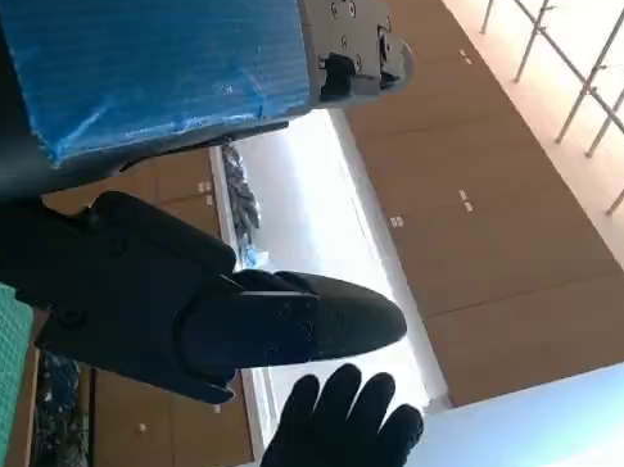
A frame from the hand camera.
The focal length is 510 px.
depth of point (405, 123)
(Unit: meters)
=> around 2.126 meters
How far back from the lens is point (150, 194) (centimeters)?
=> around 203.0 centimeters
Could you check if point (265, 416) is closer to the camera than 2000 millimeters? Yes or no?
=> yes
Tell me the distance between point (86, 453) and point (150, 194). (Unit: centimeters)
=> around 95.6 centimeters
